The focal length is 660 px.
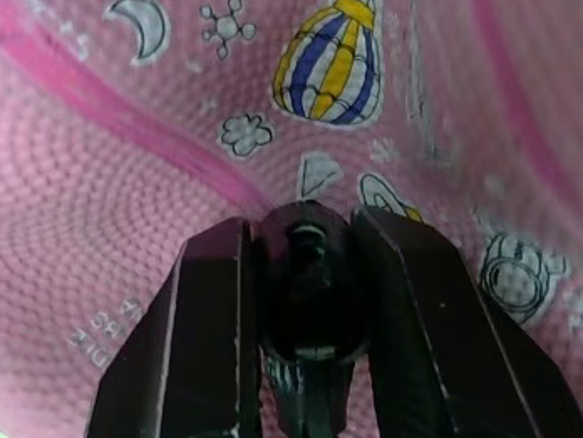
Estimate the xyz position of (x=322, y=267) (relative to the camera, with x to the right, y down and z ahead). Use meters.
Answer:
(0.004, 0.006, 0.086)

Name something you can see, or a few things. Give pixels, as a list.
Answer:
- needle [312,282]

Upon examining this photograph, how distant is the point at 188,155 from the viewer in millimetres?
92

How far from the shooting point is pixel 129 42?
7.7 cm

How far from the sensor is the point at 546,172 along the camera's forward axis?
0.072m

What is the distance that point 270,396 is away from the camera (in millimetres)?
89

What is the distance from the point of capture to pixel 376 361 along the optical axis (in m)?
0.086

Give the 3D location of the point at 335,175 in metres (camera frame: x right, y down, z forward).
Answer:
(0.007, -0.007, 0.102)

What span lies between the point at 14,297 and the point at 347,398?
0.159ft

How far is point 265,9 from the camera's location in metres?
0.085

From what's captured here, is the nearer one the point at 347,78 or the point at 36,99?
the point at 36,99

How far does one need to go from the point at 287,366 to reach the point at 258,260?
14mm

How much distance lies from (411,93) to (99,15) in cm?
4.2

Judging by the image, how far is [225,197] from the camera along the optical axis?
0.321 feet

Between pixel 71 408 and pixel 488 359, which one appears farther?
pixel 71 408

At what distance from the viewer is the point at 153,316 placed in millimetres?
71

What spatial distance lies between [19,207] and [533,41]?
0.061m
